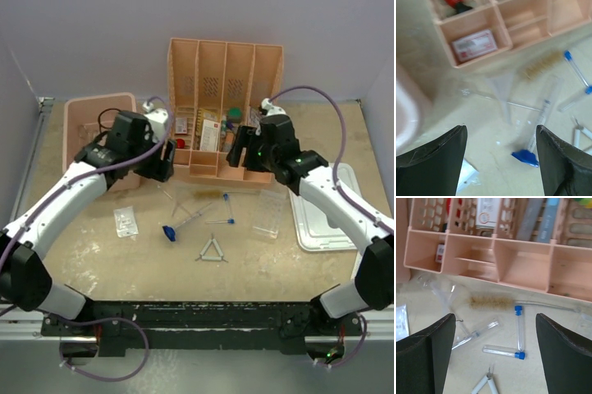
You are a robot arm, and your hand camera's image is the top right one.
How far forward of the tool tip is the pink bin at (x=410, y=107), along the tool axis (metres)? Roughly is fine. around 0.03 m
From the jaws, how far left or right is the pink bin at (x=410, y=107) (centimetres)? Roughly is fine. 9 cm to the left
